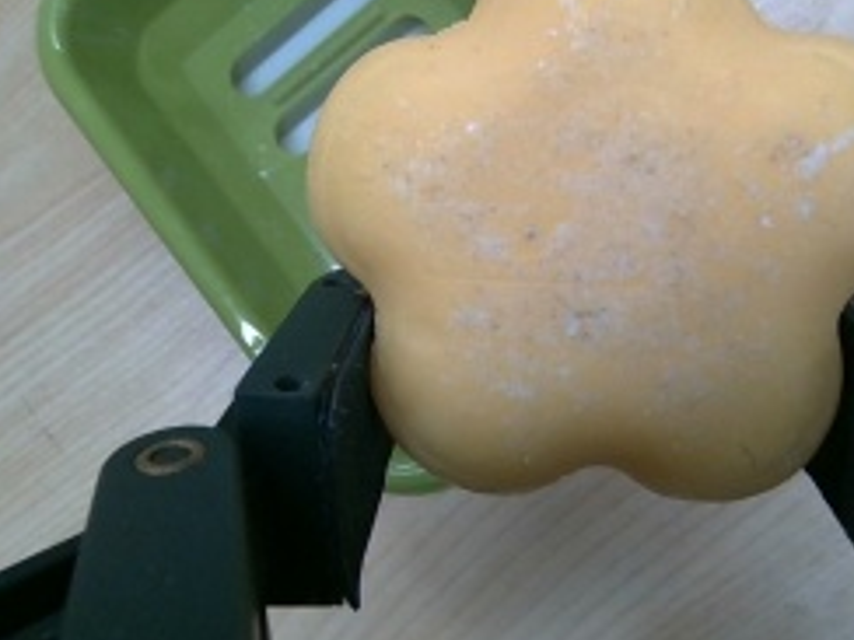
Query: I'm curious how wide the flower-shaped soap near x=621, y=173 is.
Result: 6.1cm
